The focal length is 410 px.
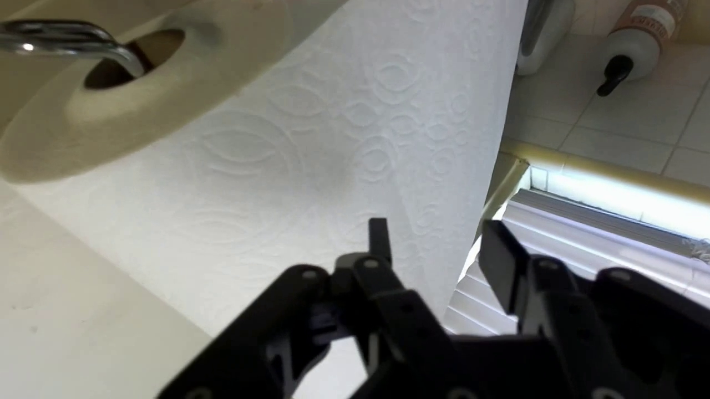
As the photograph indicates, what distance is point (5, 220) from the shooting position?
214 millimetres

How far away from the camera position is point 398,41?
0.175 metres

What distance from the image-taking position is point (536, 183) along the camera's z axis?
0.540m

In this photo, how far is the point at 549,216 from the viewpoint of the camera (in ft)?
1.482

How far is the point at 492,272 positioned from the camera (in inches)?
6.06

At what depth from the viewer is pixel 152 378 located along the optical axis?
0.310m

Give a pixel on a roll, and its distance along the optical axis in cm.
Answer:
(167, 95), 14.4 cm

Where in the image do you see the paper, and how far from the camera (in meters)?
(239,149), 0.145 meters

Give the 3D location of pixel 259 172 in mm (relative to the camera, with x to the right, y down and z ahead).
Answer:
(-37, -11, 153)

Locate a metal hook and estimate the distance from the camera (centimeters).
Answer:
(72,42), 13.7 centimeters

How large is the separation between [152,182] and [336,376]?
0.168 metres

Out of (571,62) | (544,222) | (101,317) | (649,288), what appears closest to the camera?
(649,288)

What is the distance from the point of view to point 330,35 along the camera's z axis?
147 millimetres

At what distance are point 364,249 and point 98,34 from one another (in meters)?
0.146

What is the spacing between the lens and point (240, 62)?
144mm

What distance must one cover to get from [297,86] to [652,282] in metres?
0.128

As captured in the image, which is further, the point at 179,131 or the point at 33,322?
the point at 33,322

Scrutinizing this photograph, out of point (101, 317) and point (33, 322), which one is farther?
point (101, 317)

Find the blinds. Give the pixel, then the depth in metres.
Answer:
(555,244), 0.433 metres

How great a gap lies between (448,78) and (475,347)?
6.35 inches

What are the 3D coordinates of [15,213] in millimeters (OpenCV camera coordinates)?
(-182, 7, 216)
